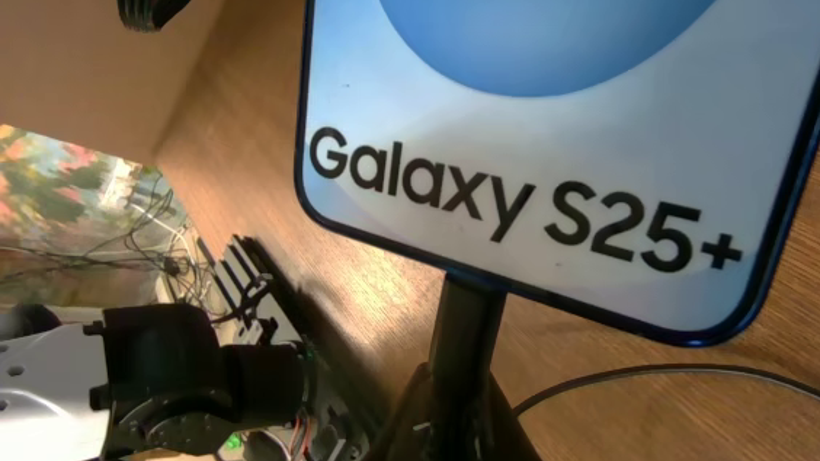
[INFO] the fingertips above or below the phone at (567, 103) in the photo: below
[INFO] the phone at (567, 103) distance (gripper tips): 6.1 centimeters
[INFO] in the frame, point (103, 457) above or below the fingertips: below
